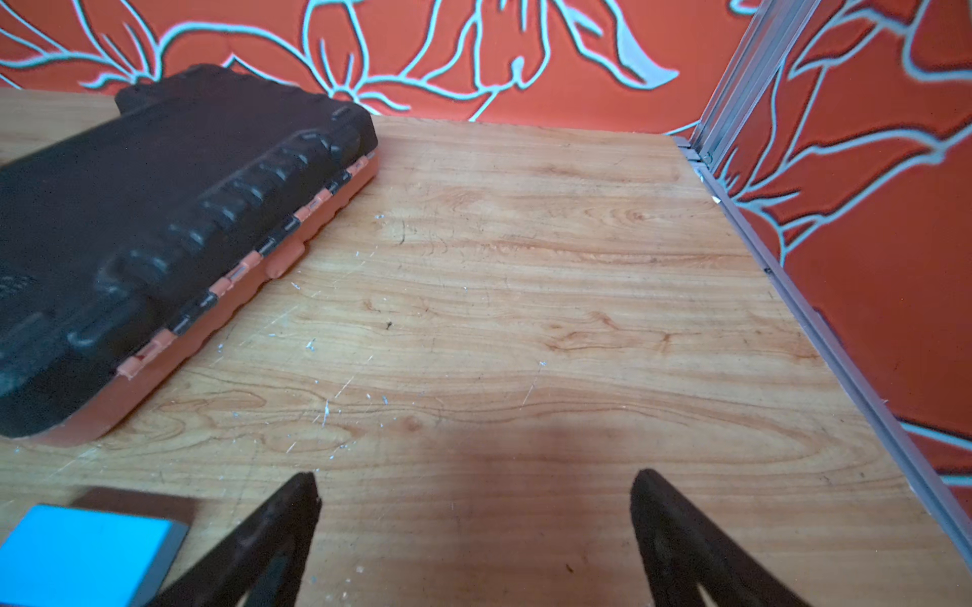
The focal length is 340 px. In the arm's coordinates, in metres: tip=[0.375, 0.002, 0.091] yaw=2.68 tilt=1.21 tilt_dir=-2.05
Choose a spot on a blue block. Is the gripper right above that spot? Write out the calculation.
Blue block: pixel (79, 556)
Going straight down, the gripper lands at: (470, 544)
Error right in the picture ≈ -0.151 m
Error up in the picture ≈ -0.008 m
Picture right, in the arm's axes = (cos(yaw), sin(yaw)) = (cos(2.68), sin(2.68)) = (-0.895, 0.445)
Picture up, in the arm's axes = (-sin(yaw), cos(yaw)) = (-0.445, -0.895)
Move = error right * picture right + error up * picture up = -0.151 * (-0.895, 0.445) + (-0.008) * (-0.445, -0.895) = (0.139, -0.060) m
Goal = tip + move = (0.375, 0.002) + (0.139, -0.060) = (0.514, -0.058) m
Length of the move = sqrt(0.139^2 + (-0.060)^2) = 0.151 m
Lined up (within 0.02 m)? 0.151 >= 0.02, so no
